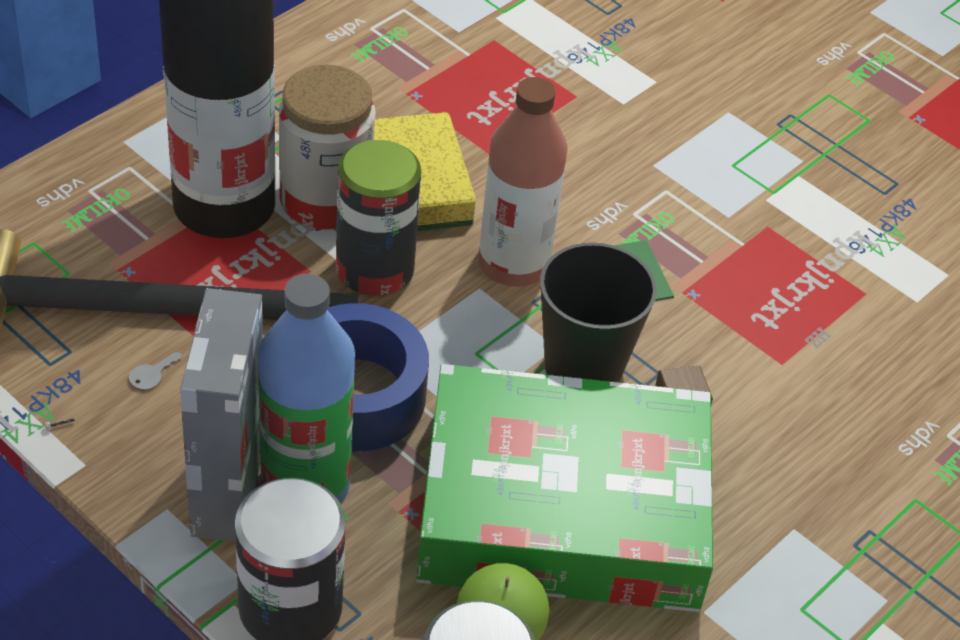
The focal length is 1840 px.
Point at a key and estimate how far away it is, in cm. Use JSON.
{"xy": [151, 373], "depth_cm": 144.8}
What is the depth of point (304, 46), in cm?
173.0
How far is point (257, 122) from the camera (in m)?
1.48
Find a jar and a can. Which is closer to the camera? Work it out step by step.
Jar: at (319, 138), depth ≈ 149.0 cm
Can: at (290, 560), depth ≈ 121.4 cm
Compare the depths: 121.4 < 149.0
Closer: can
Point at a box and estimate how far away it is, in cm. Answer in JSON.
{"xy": [222, 411], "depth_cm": 123.9}
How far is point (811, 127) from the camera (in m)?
1.71
